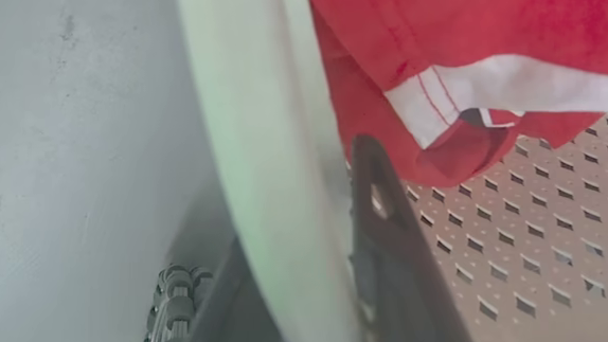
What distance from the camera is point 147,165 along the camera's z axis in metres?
0.462

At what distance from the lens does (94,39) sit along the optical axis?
1.363ft

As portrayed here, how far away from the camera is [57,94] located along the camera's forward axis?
1.392 ft

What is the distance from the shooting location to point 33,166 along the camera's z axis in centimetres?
44.1

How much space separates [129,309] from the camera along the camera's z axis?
512 millimetres

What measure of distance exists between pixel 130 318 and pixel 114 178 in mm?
143

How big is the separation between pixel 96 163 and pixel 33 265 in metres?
0.108

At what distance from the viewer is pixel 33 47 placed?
16.02 inches

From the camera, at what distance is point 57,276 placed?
48.1cm

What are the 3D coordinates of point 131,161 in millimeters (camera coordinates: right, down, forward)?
(-146, -9, 457)

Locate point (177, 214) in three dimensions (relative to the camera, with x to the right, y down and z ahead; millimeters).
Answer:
(-113, 38, 486)

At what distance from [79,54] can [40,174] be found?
0.106 metres

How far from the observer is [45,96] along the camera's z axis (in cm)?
42.2

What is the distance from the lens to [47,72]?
41.6 centimetres

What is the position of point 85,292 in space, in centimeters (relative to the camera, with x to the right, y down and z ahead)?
(-19.6, 10.9, 49.3)
